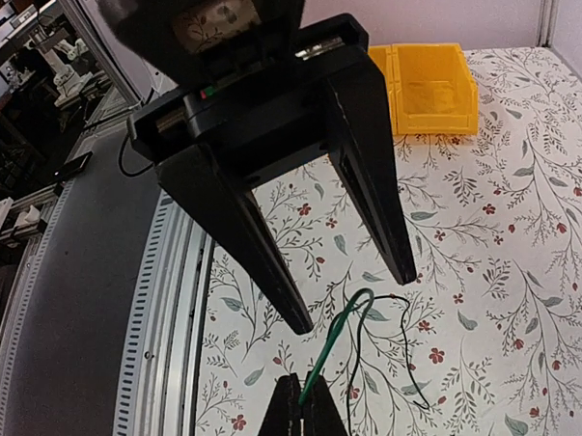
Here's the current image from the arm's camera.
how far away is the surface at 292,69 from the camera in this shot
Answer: about 10.7 centimetres
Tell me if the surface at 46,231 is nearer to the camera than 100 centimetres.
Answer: yep
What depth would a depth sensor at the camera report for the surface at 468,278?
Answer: about 33.2 centimetres
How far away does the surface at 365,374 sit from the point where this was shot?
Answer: about 31.2 centimetres
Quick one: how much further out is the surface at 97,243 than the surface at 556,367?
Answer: about 30.5 centimetres
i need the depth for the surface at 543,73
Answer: about 46.7 centimetres
